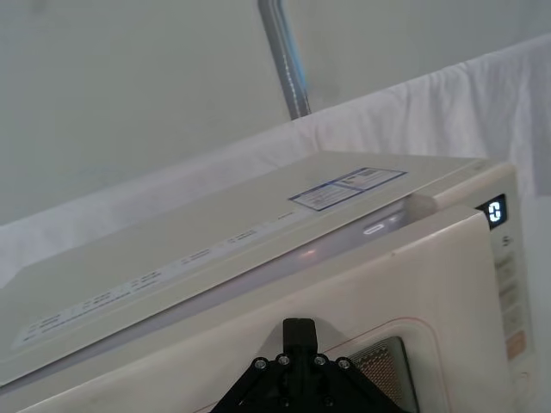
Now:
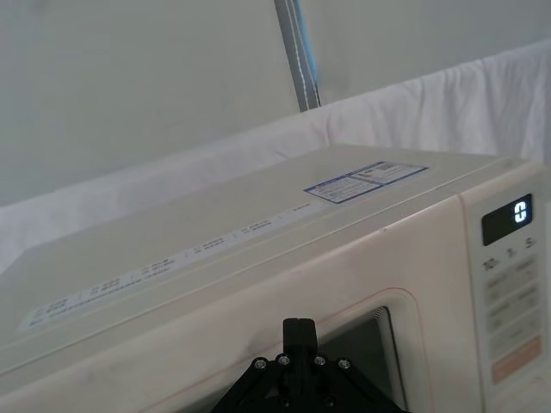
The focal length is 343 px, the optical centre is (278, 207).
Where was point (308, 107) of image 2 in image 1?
[299, 115]
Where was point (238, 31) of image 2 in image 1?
[226, 44]
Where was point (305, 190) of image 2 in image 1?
[290, 199]
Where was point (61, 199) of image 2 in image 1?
[57, 216]
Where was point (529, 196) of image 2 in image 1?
[503, 196]
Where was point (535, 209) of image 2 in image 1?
[510, 208]
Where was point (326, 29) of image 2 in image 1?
[313, 38]
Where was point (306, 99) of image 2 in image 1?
[296, 107]
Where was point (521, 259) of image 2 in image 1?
[499, 257]
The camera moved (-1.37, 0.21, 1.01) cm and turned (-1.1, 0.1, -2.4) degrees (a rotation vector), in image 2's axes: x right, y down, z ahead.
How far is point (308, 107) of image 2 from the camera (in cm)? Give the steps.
Match in image 1: (299, 115)
Lens distortion: small
Corrected for the turn = (299, 115) rotated by (1.1, -0.1, 2.4) degrees = (303, 109)
Parallax in x = 303 - 308 = -5 px, too small to triangulate
Depth by eye ≈ 81.0 cm
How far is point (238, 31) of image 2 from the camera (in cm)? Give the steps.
Match in image 1: (226, 44)
Lens distortion: small
Corrected for the turn = (226, 44) rotated by (1.1, -0.1, 2.4) degrees = (232, 34)
Parallax in x = 232 - 238 = -6 px, too small to triangulate
Depth by eye ≈ 73.6 cm
